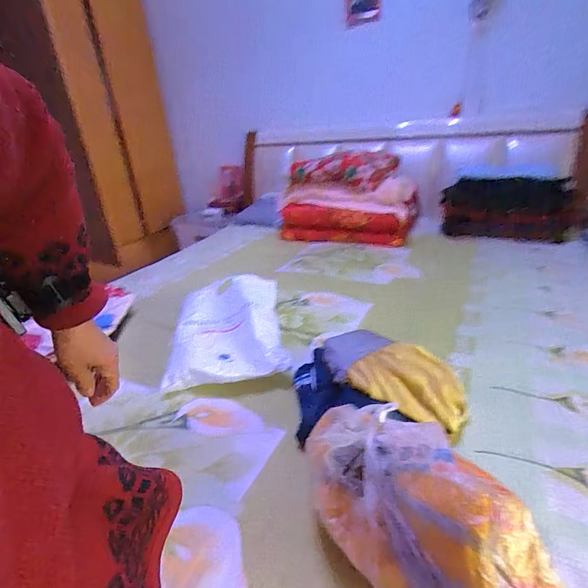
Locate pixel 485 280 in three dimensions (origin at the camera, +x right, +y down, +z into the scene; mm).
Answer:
(587, -40, 1105)

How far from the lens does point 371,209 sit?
152.0 centimetres

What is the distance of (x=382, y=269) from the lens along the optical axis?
1.378m

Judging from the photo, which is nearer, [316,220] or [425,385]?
[425,385]

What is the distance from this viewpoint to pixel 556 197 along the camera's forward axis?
4.953 feet

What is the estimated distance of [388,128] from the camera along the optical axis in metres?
1.892

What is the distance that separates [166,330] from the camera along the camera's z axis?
1.107 m

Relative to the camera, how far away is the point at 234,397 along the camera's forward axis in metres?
0.789

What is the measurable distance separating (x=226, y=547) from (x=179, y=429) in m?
0.253

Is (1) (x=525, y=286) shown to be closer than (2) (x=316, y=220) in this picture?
Yes

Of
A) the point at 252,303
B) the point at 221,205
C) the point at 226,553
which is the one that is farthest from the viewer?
the point at 221,205

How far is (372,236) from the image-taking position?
160.5 cm

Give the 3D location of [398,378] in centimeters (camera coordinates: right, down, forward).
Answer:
(18.9, 15.2, 65.1)

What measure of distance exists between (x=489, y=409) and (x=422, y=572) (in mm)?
403

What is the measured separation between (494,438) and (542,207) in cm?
131.6

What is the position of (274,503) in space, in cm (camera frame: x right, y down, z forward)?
(-3.1, 32.5, 55.9)

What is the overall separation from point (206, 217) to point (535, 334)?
1.839m

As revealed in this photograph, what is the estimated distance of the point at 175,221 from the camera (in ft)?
7.562

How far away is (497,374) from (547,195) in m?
1.138

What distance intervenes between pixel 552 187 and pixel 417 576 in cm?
165.8

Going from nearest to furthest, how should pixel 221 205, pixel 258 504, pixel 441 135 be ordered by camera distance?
pixel 258 504, pixel 441 135, pixel 221 205

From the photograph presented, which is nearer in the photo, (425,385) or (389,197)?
(425,385)

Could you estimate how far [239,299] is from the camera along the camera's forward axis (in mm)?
997
